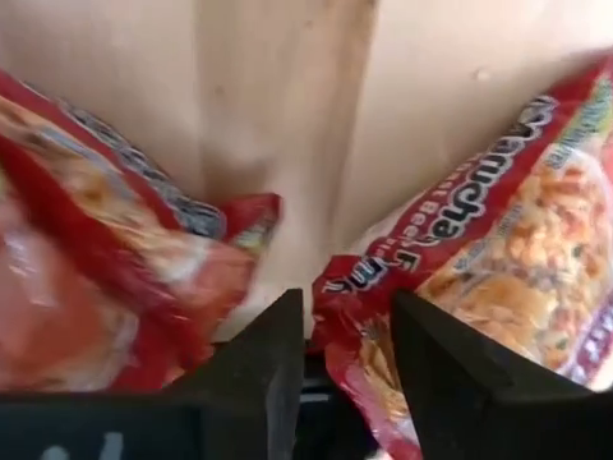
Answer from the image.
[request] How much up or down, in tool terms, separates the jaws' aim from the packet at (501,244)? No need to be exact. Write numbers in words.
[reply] Up fourteen millimetres.
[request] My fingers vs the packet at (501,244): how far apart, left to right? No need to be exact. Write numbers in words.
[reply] Right thirty-nine millimetres.
